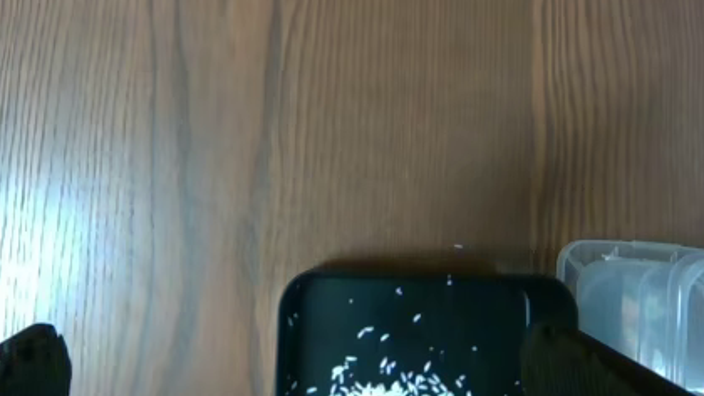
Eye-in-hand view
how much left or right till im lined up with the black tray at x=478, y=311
I'd say 12.8 centimetres right.
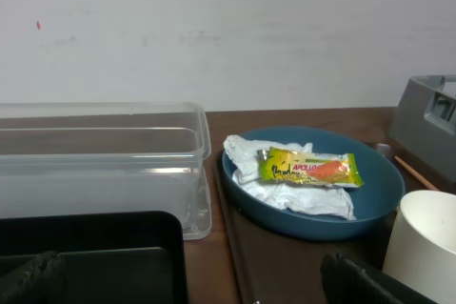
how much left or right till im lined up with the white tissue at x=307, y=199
I'd say 13.7 centimetres right.
